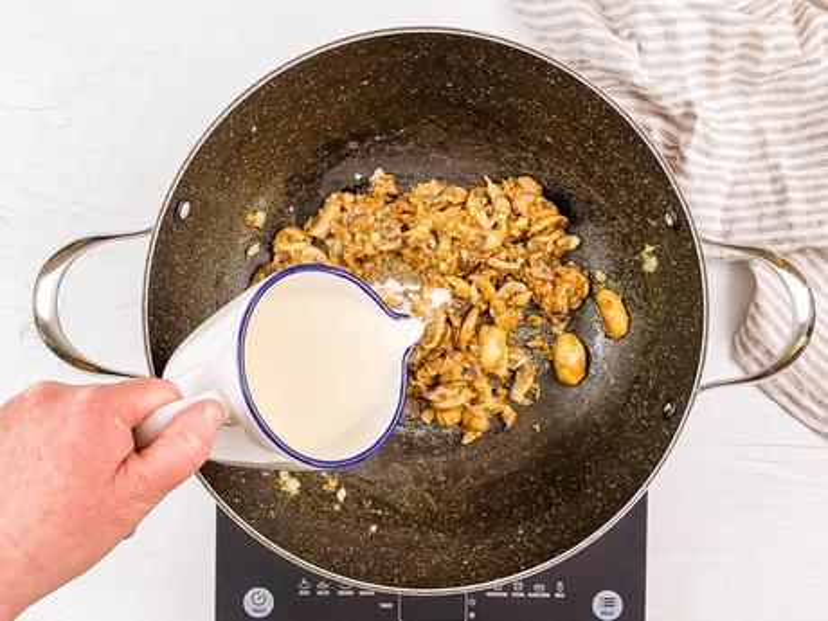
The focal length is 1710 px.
The white ceramic pitcher near (233,391) is approximately 0.088 metres in width.
The blue rim on pitcher near (247,389) measures 0.100 metres across.
Lengthwise, the white ceramic pitcher near (233,391) comes in at around 0.141 metres.
Looking through the camera, the black frying pan near (452,143) is about 0.996 metres away.
